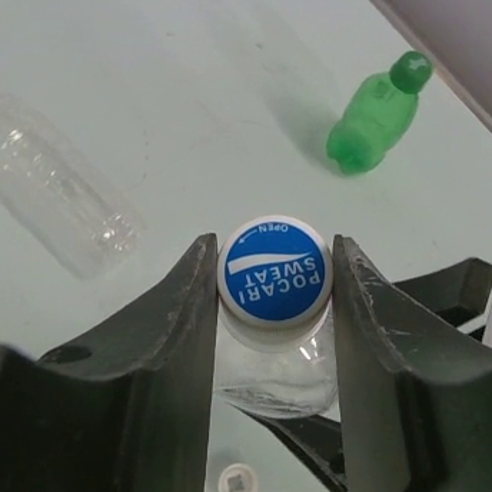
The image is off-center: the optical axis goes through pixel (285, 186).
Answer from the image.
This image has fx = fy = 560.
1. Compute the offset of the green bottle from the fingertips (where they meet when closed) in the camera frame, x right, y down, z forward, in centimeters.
(8.7, -8.4, 34.8)
